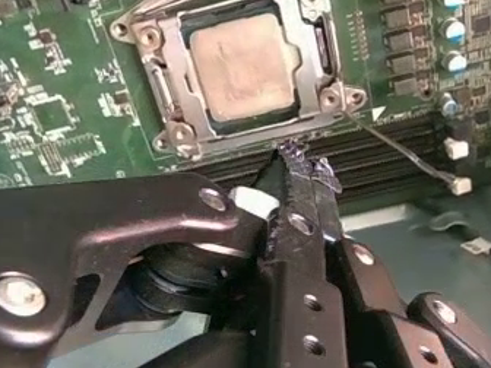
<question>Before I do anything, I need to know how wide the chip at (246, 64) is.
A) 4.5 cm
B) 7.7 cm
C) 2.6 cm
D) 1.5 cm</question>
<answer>A) 4.5 cm</answer>
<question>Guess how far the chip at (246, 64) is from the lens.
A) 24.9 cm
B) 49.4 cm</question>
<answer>A) 24.9 cm</answer>
